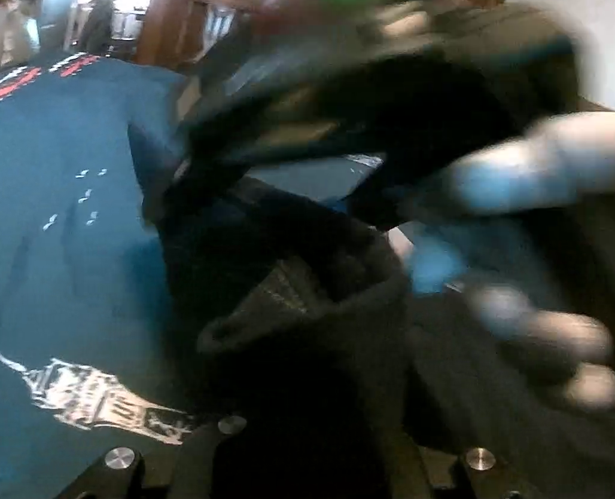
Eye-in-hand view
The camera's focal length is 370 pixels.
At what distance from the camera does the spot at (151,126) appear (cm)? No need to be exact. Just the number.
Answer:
50
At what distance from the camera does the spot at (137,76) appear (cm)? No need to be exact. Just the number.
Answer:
76
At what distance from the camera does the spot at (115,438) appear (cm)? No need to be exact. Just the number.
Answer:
14
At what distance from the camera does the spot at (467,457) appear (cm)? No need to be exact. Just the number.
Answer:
7
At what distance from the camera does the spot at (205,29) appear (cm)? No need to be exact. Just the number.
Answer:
169
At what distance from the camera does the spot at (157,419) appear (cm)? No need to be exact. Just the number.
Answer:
16
